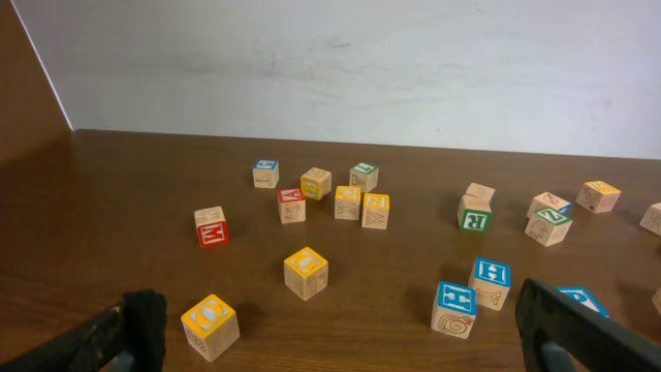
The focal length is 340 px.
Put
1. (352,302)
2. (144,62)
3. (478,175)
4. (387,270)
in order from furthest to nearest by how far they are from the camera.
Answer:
(144,62), (478,175), (387,270), (352,302)

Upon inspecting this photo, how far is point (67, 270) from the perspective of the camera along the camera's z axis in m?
0.334

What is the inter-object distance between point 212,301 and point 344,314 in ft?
0.369

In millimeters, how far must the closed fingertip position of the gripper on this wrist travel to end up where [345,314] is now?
216

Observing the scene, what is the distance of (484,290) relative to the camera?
297mm

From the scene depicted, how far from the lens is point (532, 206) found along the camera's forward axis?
41.2 cm

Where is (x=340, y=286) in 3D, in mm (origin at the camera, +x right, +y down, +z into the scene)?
(9, 97, 324)

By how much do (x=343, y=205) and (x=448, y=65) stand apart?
313 millimetres

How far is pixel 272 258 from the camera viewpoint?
35.5cm

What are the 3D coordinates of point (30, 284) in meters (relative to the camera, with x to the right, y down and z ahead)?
(-0.286, 0.094, 0.317)

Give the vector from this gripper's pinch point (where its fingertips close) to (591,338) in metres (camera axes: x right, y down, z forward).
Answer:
(0.051, -0.005, -0.031)

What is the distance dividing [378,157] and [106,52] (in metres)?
0.514

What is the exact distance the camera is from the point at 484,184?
50.2 cm

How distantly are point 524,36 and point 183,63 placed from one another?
56.2 centimetres

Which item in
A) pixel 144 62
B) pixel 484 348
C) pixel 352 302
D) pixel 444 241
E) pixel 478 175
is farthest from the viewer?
pixel 144 62

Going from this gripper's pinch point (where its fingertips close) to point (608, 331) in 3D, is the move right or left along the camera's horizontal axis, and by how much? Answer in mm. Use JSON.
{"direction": "right", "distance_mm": 53}

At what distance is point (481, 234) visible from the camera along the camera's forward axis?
40.0 centimetres

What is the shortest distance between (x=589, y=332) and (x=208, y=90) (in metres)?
0.637

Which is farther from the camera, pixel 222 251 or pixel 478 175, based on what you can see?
pixel 478 175

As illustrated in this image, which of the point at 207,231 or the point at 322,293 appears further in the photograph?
the point at 207,231

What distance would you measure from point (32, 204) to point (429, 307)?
0.505 m

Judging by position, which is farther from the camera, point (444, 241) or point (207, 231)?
point (444, 241)

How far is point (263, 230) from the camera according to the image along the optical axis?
15.62 inches

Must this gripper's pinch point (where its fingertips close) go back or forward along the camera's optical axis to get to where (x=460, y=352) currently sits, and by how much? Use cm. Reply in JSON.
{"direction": "forward", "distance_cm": 17.2}

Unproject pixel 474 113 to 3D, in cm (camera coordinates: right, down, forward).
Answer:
(25.0, -12.8, 58.0)

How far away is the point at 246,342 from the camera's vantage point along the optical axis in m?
0.270

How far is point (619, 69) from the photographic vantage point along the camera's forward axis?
1.726ft
